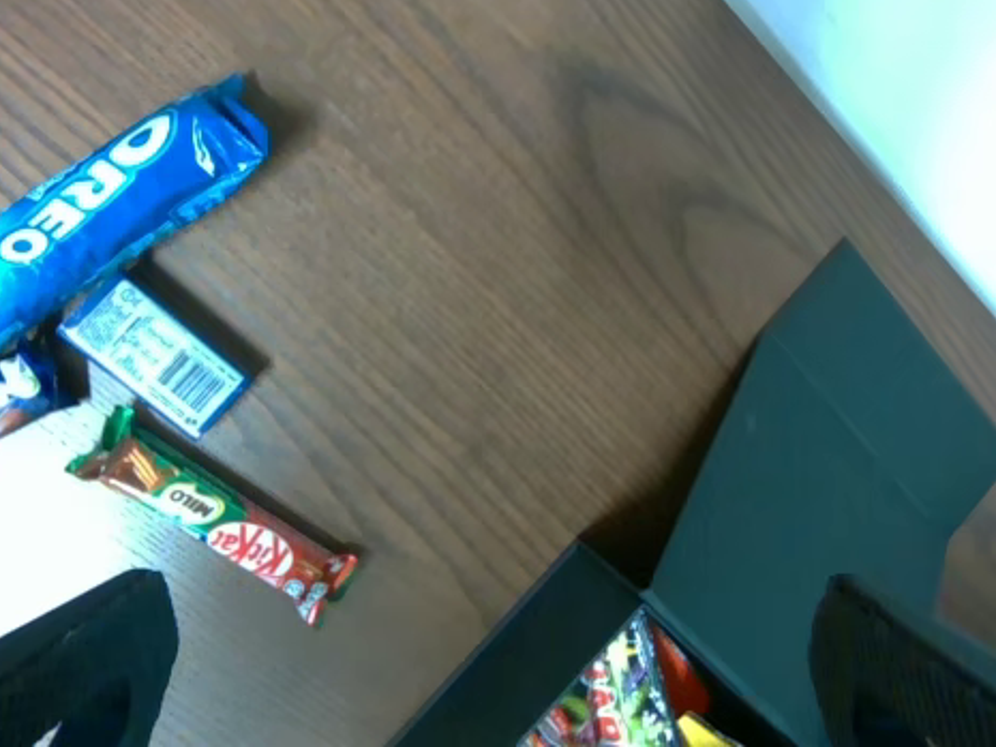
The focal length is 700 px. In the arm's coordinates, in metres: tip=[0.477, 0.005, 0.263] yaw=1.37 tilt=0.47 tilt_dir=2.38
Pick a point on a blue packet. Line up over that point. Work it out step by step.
Blue packet: at (112, 204)
Going straight down, the gripper lands at: (344, 394)
Gap right in the image ≈ -0.097 m
Gap up in the image ≈ 0.086 m
Image right, in the arm's axes = (cos(yaw), sin(yaw)) = (cos(1.37), sin(1.37)) = (0.199, 0.980)
Image up, in the arm's axes = (-sin(yaw), cos(yaw)) = (-0.980, 0.199)
Move = gap right × image right + gap up × image up = -0.097 × (0.199, 0.980) + 0.086 × (-0.980, 0.199) = (-0.104, -0.078) m
Goal = tip + move = (0.477, 0.005) + (-0.104, -0.078) = (0.373, -0.073) m
Distance to move = √((-0.104)² + (-0.078)²) = 0.130 m
Lined up before the move (within 0.02 m)? 0.130 ≥ 0.02, so no
